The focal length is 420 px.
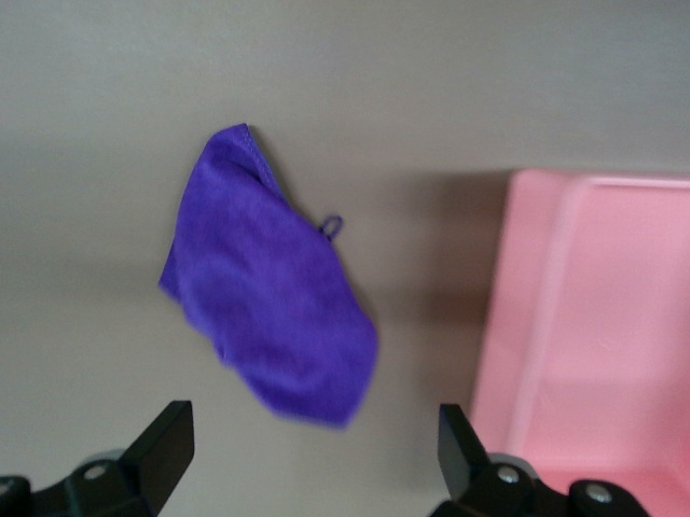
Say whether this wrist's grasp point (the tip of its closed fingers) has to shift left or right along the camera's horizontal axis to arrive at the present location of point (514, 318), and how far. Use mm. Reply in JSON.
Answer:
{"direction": "right", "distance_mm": 133}

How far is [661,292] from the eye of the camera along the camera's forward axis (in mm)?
356

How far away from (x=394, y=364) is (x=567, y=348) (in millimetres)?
157

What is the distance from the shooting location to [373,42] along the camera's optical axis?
0.940 feet

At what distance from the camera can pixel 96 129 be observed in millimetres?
301

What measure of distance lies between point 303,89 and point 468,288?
20.5 centimetres

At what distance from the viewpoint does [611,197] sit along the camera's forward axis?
1.075 feet

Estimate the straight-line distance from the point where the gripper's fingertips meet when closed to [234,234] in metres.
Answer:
0.19

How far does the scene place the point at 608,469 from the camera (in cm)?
42.2

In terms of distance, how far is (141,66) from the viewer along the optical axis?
0.29m

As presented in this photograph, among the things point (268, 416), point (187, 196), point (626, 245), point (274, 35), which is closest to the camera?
point (274, 35)

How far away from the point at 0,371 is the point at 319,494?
1.057 ft

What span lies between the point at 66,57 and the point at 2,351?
10.11 inches

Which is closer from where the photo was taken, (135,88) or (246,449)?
(135,88)

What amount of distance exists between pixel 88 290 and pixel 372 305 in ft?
0.78

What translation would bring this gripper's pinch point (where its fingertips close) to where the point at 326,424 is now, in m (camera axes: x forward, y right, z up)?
(0.235, -0.010, -0.098)

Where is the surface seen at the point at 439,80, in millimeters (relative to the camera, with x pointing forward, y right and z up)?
(296, 65, 128)

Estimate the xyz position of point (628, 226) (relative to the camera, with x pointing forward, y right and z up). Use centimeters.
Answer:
(33.6, 22.8, 2.7)

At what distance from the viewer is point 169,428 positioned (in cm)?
12.9

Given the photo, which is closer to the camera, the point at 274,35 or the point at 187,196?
the point at 274,35

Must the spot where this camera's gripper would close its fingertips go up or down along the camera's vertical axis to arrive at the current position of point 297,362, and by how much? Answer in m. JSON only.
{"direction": "down", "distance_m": 0.030}

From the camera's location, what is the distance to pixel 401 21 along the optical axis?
282 millimetres

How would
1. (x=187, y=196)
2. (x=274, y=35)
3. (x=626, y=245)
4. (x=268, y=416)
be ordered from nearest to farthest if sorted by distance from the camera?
(x=274, y=35) → (x=187, y=196) → (x=626, y=245) → (x=268, y=416)

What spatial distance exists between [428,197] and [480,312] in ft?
0.37

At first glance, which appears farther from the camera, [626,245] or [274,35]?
[626,245]

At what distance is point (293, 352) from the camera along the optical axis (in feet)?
1.19

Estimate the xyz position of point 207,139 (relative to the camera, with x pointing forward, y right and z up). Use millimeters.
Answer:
(307, -103, 89)
